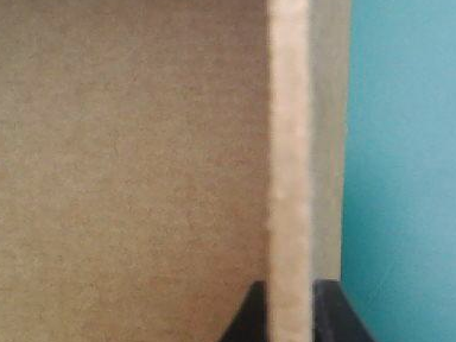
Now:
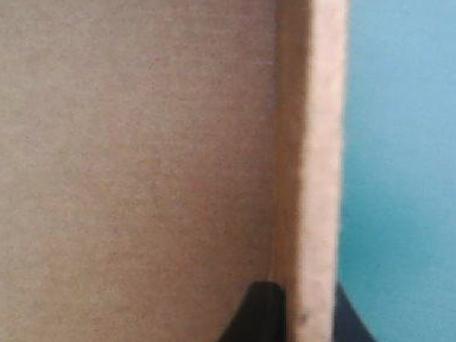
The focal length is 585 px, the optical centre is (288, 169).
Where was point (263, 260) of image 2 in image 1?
out of view
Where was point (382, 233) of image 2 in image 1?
out of view
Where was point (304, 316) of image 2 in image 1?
moved
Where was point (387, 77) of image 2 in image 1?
[449, 252]
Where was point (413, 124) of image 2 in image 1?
out of view
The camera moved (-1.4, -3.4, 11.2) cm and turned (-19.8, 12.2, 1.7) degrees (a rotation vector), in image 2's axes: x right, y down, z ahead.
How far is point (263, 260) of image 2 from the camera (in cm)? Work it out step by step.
In image 1: out of view, so can't triangulate
Estimated depth ≈ 17.7 cm
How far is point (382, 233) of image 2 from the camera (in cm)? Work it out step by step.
In image 1: out of view, so can't triangulate
Estimated depth ≈ 17.9 cm
